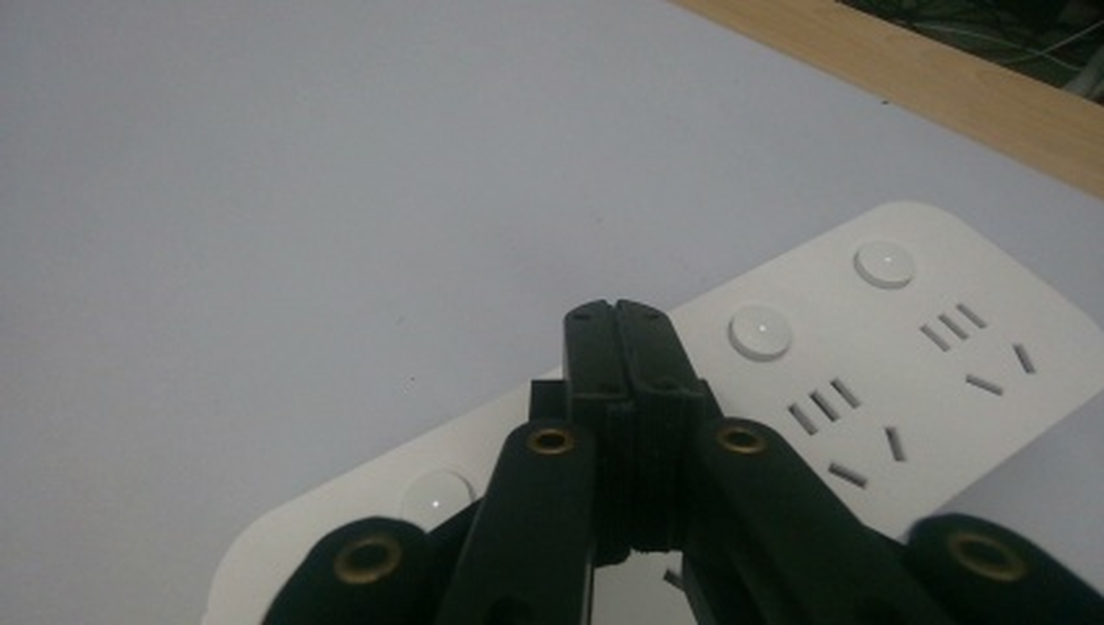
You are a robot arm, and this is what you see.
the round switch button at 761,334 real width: 14mm
